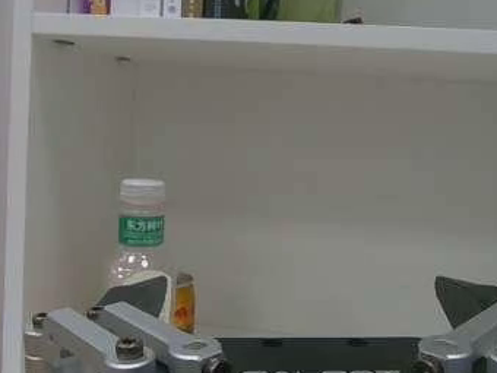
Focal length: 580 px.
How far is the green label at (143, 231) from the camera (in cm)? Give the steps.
Actual size ≈ 3.8 cm
Edge pixels: (119, 231), (162, 231)
Apparent size = 162 − 119 = 43 px
Distance = focal length × actual size / apparent size = 580 × 3.8 / 43 = 51.3 cm
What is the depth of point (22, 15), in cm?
49.3
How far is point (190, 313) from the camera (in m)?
0.602
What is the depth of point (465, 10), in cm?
67.2
